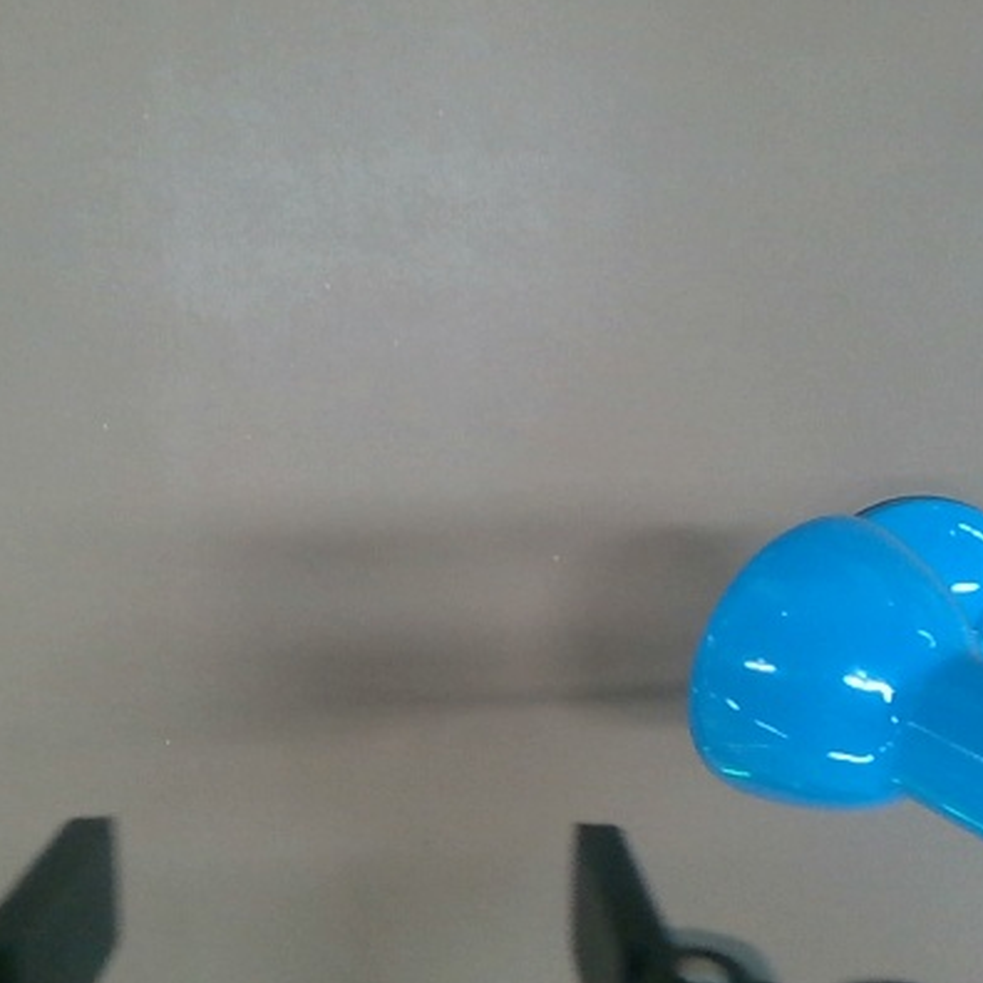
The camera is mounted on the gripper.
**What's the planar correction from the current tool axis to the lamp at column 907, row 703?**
Move 177 mm right and 23 mm down.

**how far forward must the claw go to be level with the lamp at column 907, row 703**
Close to 154 mm.

